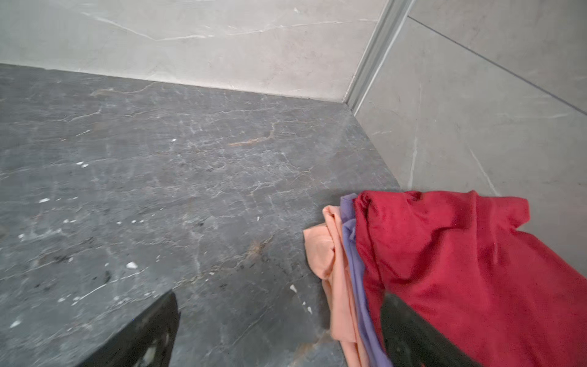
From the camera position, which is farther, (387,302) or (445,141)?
(445,141)

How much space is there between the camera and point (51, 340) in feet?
0.517

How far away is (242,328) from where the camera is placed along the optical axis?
18.8 cm

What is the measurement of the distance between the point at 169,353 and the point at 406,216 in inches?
7.95

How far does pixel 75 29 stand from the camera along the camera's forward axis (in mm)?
346

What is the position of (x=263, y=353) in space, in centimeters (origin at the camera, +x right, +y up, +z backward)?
(-1.4, -13.9, -18.0)

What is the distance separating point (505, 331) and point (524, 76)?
0.936 feet

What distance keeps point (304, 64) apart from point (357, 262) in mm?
420

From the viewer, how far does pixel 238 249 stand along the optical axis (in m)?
0.231

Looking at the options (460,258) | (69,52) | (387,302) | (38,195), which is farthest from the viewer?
(69,52)

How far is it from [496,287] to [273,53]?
0.474 metres

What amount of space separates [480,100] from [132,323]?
44.3cm

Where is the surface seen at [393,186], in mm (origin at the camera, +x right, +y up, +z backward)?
(197, -4, -357)

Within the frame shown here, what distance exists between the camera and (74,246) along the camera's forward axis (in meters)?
0.199

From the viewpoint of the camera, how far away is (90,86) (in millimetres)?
347

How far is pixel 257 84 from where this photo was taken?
0.476 meters

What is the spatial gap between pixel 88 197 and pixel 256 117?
0.271m

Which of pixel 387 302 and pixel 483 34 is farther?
pixel 483 34

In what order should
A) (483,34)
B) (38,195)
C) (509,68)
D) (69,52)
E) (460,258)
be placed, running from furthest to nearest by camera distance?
(69,52), (483,34), (509,68), (38,195), (460,258)

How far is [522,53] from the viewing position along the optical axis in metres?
0.258

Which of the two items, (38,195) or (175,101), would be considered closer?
(38,195)

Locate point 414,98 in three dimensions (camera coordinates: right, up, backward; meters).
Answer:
(0.261, 0.157, -0.401)

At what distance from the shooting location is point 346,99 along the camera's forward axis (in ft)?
1.784
